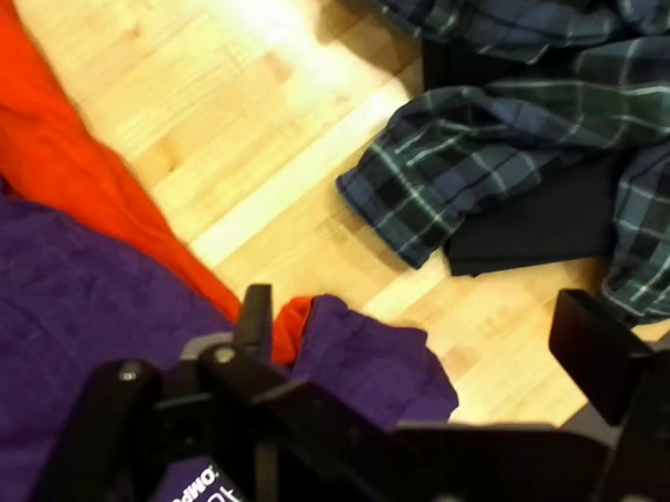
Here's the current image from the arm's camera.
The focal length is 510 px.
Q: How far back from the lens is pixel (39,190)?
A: Approx. 369 mm.
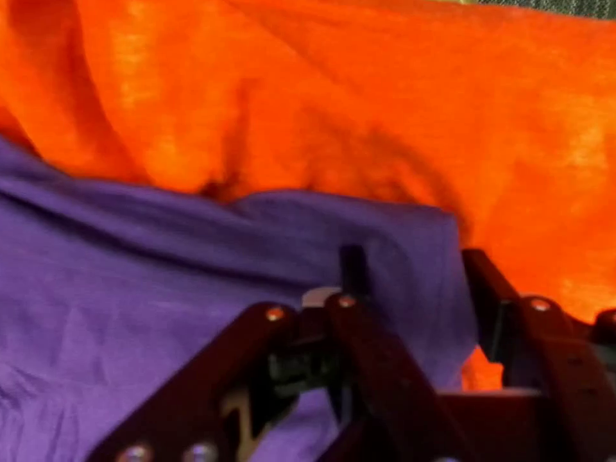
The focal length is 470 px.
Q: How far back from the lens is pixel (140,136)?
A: Approx. 154 mm.
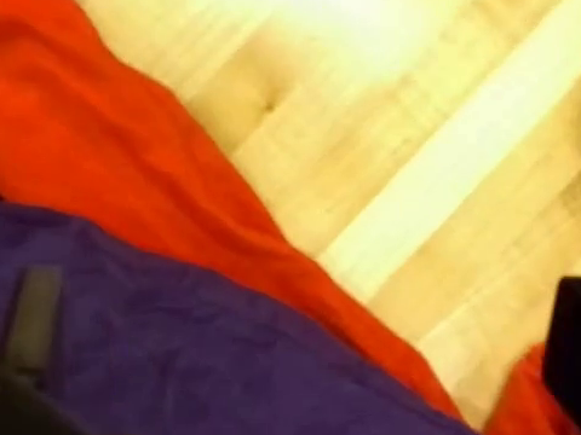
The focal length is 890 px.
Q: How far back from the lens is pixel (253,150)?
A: Approx. 335 mm.
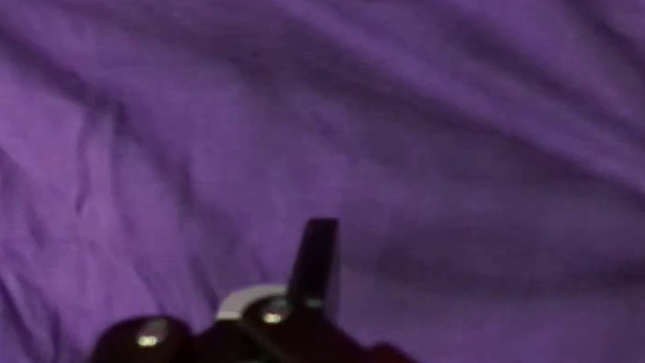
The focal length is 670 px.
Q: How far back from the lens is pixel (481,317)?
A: Approx. 168 mm.
